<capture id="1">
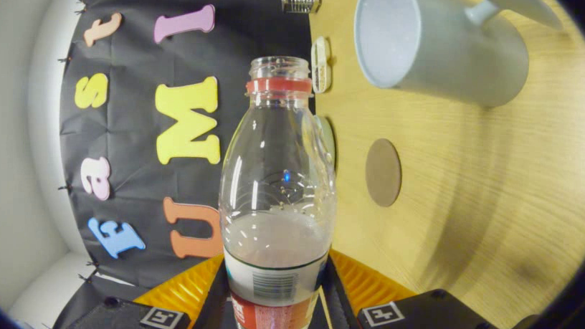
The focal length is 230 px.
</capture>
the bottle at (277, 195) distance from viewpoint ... 9.9 cm
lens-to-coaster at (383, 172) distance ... 30.6 cm
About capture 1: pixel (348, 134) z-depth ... 43.9 cm
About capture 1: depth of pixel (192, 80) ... 80.7 cm
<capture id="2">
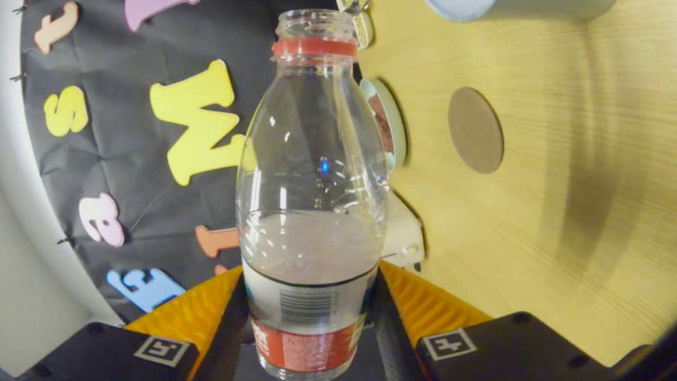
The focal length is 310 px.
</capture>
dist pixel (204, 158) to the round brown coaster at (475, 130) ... 78.7 cm
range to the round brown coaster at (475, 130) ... 29.9 cm
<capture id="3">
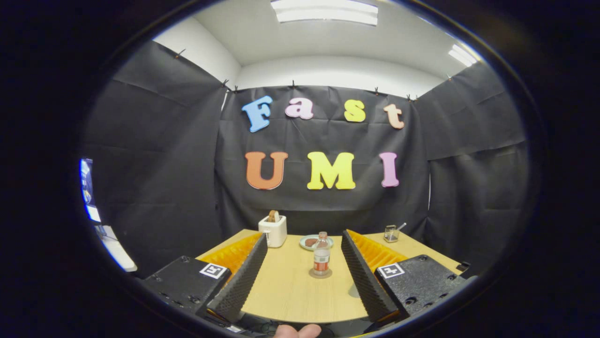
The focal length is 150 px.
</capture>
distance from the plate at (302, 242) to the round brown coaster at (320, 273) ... 34.4 cm
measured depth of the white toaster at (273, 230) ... 73.8 cm
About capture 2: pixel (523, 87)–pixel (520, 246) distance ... 17.7 cm
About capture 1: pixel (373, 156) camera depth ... 33.4 cm
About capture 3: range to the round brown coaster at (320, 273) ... 47.4 cm
